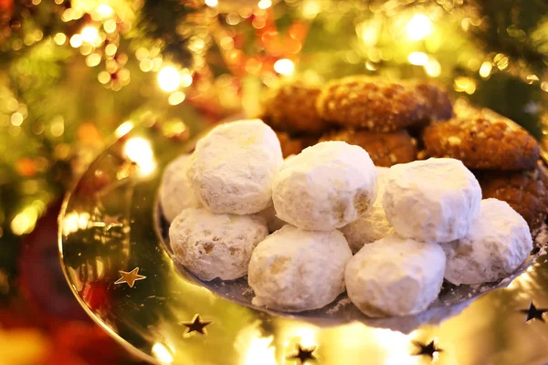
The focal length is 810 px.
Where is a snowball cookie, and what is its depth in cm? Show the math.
Position in the image: (325, 186)
Endpoints: (274, 205), (374, 167)
Span in the image = √((374 − 274)² + (205 − 167)²) = 107 px
Real span ≈ 4.2 cm
Distance = focal length × real span ÷ span in the image = 810 × 4.2 ÷ 107 = 31.8 cm
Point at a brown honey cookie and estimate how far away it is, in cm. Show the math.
Position in the image: (380, 103)
Endpoints: (316, 101), (450, 106)
Span in the image = √((450 − 316)² + (106 − 101)²) = 134 px
Real span ≈ 6.3 cm
Distance = focal length × real span ÷ span in the image = 810 × 6.3 ÷ 134 = 38.1 cm
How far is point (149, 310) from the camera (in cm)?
31.7
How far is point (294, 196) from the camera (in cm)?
31.5
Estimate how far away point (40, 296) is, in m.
0.452
